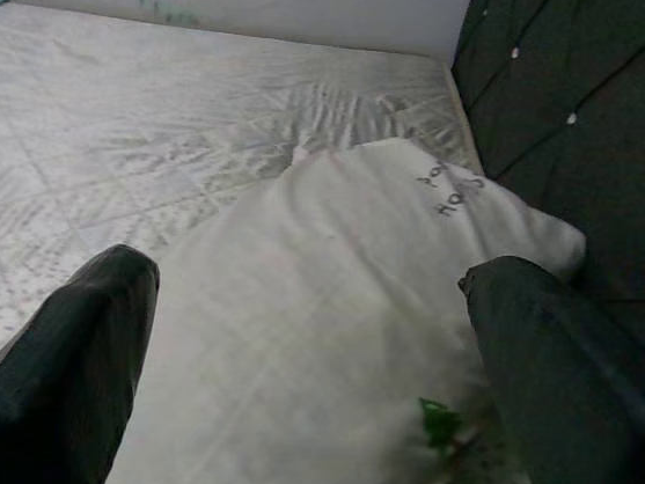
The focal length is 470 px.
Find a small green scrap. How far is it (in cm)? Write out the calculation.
Pixel: (439, 419)
Edges: (427, 443), (443, 405)
Apparent size = sqrt((443 - 427)^2 + (443 - 405)^2) = 41 px
Actual size ≈ 2.9 cm
Depth = focal length * actual size / apparent size = 470 * 2.9 / 41 = 33.2 cm
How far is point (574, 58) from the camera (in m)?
0.573
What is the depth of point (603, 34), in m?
0.520
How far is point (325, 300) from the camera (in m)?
0.347
